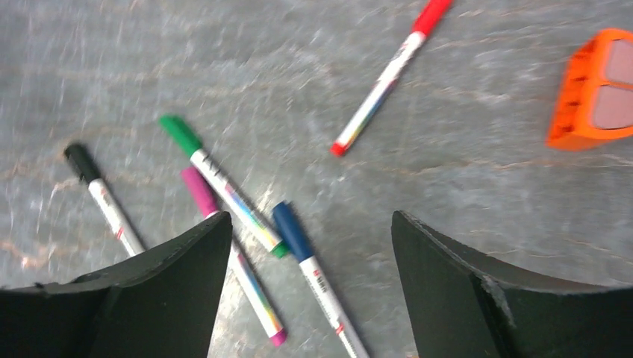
For the red marker at (425, 27) versus the blue cap at (289, 227) in the camera frame, the vertical direction is up.
Looking at the image, the magenta marker at (194, 180) is positioned relative to the red marker at (425, 27) in this vertical direction: down.
In the image, the sideways direction away from the red marker at (425, 27) for the gripper is left.
To reach the green-tipped marker at (175, 126), the blue cap at (289, 227) would have to move horizontally in the image, toward the left.
In image terms, the vertical direction the red marker at (425, 27) must move to reach the green-tipped marker at (175, 126) is down.
To avoid the magenta marker at (194, 180), the gripper should sidestep right.
